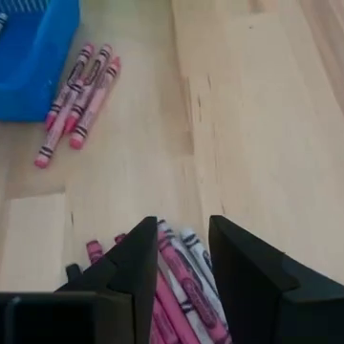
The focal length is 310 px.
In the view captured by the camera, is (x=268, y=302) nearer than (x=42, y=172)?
Yes

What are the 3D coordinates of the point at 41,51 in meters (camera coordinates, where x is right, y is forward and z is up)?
(-0.090, 0.210, 0.083)

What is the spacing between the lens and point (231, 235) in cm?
8.8

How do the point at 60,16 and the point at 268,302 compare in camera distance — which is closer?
the point at 268,302

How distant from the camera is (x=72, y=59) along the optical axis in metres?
0.27

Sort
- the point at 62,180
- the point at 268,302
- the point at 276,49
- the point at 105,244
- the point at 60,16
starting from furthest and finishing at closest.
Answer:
the point at 276,49, the point at 60,16, the point at 62,180, the point at 105,244, the point at 268,302

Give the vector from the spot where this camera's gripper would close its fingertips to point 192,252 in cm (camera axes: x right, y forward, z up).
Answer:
(0.6, 7.6, -2.9)

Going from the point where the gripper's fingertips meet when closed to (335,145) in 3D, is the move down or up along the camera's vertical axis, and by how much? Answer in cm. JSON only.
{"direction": "up", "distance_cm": 3.7}

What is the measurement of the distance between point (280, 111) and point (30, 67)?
0.18m

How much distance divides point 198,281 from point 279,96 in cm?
15.0

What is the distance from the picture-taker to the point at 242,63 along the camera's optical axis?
257mm

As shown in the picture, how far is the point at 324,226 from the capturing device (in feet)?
0.63

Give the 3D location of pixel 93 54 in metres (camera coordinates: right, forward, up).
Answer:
(-0.070, 0.273, 0.105)

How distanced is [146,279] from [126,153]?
0.520ft

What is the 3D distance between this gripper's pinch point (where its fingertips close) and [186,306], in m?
0.08

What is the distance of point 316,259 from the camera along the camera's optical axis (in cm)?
18.5

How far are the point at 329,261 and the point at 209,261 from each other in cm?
7.0

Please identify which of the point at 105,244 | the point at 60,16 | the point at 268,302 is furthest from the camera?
the point at 60,16

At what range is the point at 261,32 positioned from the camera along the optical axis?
271mm

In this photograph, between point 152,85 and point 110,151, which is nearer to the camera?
point 110,151

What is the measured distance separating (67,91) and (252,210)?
16.9cm

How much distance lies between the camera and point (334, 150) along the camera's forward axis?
21.6 centimetres

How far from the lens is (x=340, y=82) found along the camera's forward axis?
9.50 inches

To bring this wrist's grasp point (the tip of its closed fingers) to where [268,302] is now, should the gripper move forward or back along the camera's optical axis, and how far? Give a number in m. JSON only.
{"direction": "back", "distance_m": 0.047}

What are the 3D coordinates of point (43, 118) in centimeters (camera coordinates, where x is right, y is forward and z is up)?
(-10.0, 23.7, 4.1)

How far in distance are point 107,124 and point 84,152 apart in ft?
0.09

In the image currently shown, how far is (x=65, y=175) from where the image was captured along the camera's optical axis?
221mm
